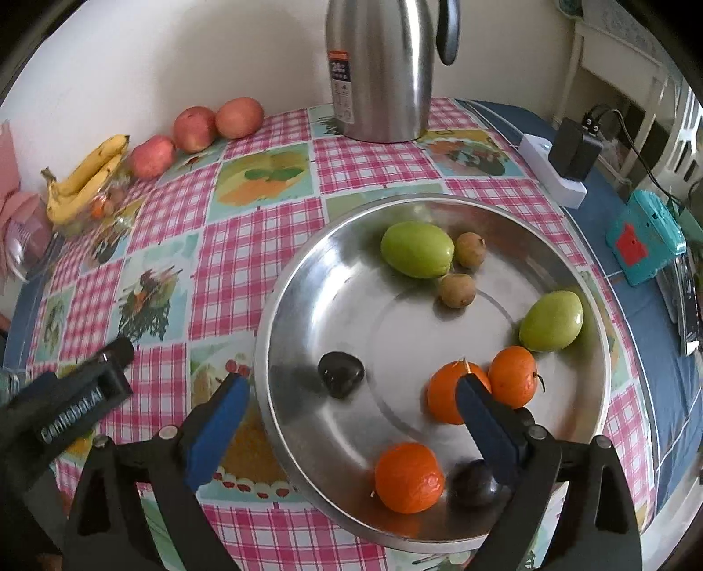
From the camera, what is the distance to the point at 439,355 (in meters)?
0.163

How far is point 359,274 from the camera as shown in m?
0.189

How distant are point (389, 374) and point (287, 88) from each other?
42.7cm

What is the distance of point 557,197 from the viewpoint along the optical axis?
21.7 cm

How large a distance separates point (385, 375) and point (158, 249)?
10.06 inches

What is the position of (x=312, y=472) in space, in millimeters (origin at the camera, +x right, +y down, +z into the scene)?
(-19, 84, 113)

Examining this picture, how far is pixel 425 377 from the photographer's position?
158mm

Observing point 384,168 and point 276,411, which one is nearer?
point 276,411

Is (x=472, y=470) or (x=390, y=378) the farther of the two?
(x=390, y=378)

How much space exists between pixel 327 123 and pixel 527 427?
393mm

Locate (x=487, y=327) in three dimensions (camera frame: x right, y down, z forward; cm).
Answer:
(9.4, 1.7, 16.8)

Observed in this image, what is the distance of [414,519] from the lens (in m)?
0.104

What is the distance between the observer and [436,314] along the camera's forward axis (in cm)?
17.6

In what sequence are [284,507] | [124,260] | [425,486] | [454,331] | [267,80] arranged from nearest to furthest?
[425,486] → [284,507] → [454,331] → [124,260] → [267,80]

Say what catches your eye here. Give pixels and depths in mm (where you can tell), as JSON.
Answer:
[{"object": "steel thermos jug", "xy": [379, 70]}, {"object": "steel bowl", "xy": [302, 307], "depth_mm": 167}, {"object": "black adapter", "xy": [567, 162]}]

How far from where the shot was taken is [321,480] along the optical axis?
0.112 meters

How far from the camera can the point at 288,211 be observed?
0.230 m

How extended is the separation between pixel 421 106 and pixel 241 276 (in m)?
0.270
